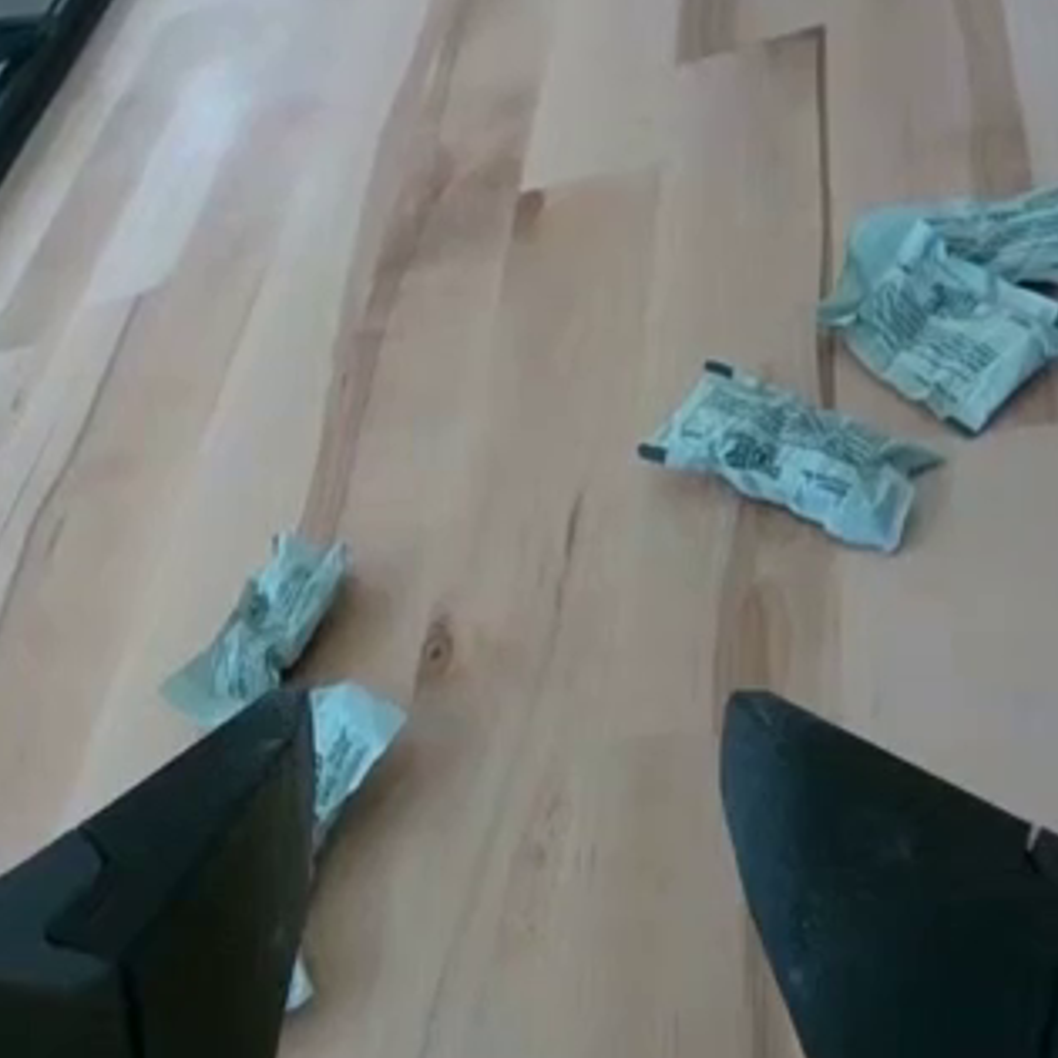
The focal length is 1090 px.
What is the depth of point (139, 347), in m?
0.36
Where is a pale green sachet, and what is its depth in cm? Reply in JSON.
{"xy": [797, 455], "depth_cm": 21.6}
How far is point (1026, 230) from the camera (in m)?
0.23
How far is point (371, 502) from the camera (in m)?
0.27
